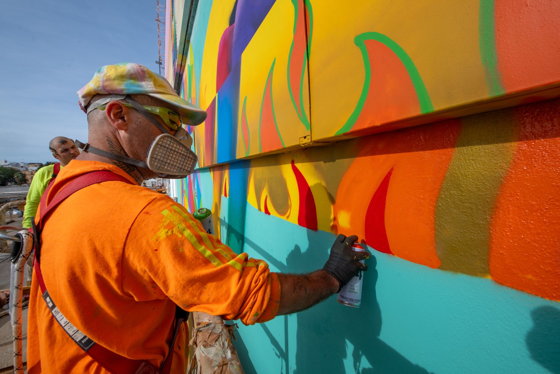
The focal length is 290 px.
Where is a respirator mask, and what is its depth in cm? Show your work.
Pixel: (160, 148)
Edge pixels: (89, 106), (195, 164)
Size in pixels = sqrt((195 - 89)**2 + (164 - 106)**2) = 121 px
Physical size ~ 26.6 cm
Depth = focal length * physical size / size in pixels = 290 * 26.6 / 121 = 63.8 cm
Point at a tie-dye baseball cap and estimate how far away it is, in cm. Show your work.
Pixel: (138, 85)
Edge pixels: (93, 76), (205, 111)
Size in pixels = sqrt((205 - 93)**2 + (111 - 76)**2) = 117 px
Physical size ~ 23.8 cm
Depth = focal length * physical size / size in pixels = 290 * 23.8 / 117 = 59.0 cm
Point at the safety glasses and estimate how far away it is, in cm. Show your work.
Pixel: (157, 111)
Edge pixels: (97, 107), (182, 122)
Size in pixels = sqrt((182 - 97)**2 + (122 - 107)**2) = 86 px
Physical size ~ 19.0 cm
Depth = focal length * physical size / size in pixels = 290 * 19.0 / 86 = 64.1 cm
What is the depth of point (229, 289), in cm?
43.5
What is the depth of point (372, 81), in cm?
43.6
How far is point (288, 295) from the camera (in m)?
0.473
